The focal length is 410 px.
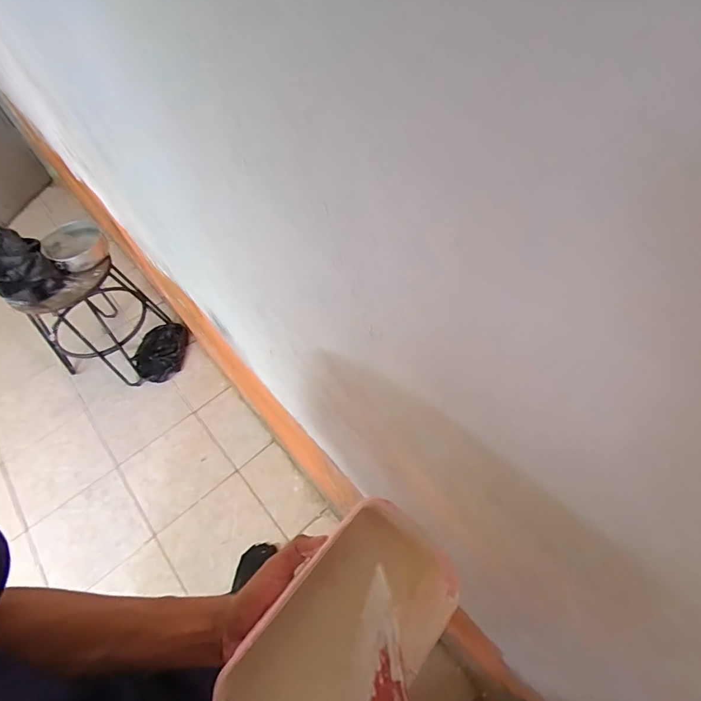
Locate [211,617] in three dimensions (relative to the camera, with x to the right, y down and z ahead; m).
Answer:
(-0.122, 0.235, 0.373)

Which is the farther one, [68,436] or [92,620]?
[68,436]

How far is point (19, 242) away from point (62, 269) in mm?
139

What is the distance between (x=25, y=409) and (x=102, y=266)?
0.786 m

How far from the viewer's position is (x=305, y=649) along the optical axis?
37.2 centimetres

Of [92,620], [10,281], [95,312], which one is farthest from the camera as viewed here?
[95,312]

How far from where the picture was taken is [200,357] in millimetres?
1763

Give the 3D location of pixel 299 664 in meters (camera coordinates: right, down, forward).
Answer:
(-0.043, 0.272, 0.366)

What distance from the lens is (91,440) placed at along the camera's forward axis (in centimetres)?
159.7

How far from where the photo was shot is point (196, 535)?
1.345 meters

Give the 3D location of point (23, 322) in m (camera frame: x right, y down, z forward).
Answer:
(-1.525, -0.137, 1.971)

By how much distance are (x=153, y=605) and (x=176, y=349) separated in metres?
1.521

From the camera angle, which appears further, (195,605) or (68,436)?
(68,436)

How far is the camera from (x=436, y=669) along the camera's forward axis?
1116mm

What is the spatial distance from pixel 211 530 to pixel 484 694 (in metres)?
0.893

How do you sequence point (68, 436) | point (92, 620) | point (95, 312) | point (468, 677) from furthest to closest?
point (95, 312), point (68, 436), point (468, 677), point (92, 620)

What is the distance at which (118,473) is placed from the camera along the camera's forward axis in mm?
1498

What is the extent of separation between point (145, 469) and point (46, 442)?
1.388 feet

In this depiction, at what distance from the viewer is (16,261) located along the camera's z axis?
1.269 metres

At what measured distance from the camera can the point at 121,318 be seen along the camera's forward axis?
6.273ft

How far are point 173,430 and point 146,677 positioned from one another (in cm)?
132.1

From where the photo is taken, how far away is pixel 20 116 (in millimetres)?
1923

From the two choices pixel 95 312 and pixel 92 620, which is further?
pixel 95 312
